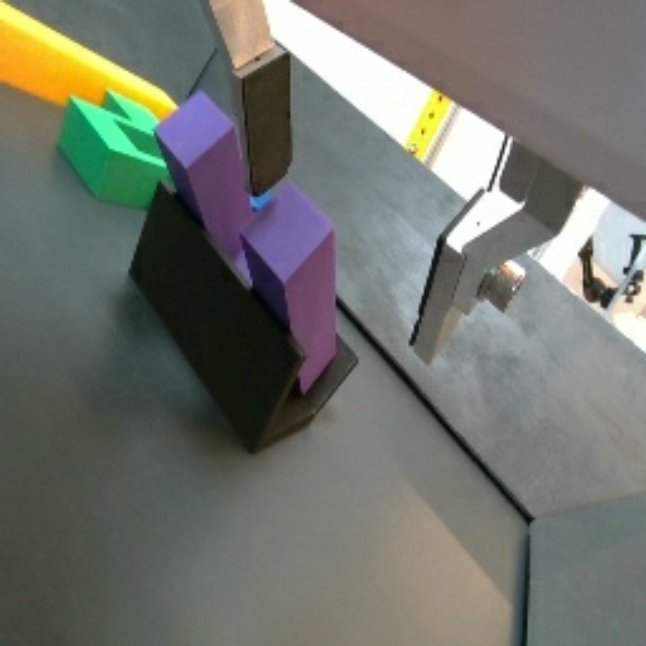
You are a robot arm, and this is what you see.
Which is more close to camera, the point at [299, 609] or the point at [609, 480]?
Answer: I'd say the point at [299, 609].
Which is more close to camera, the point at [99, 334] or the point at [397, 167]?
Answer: I'd say the point at [99, 334].
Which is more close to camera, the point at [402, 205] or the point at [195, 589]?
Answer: I'd say the point at [195, 589].
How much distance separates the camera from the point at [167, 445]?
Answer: The point at [167, 445] sits about 17.1 cm away.
